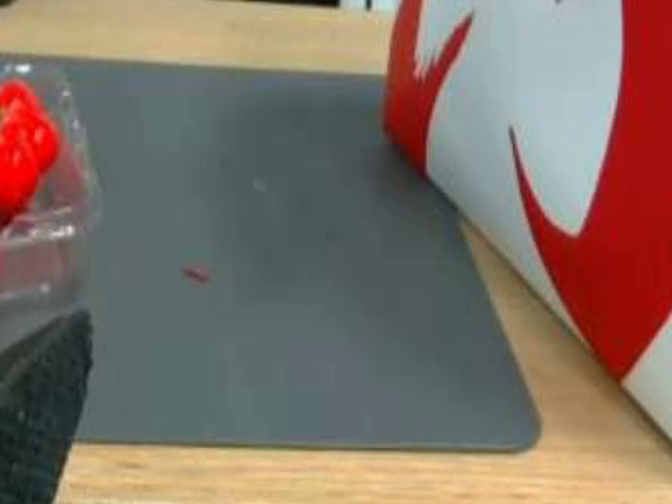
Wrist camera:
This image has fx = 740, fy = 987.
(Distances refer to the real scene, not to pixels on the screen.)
**What is the distance between point x=196, y=231 and point x=138, y=406, measured point to point? No need to be exact.**
122 millimetres

**What's the depth of point x=196, y=231 in this frame? No need to be exact.**
378 millimetres

**Of the two, point x=549, y=308 and point x=364, y=424, which one is farther back?**
Point x=549, y=308

**Is point x=332, y=301 located more distant from the camera compared to point x=138, y=406? True or false?**
True

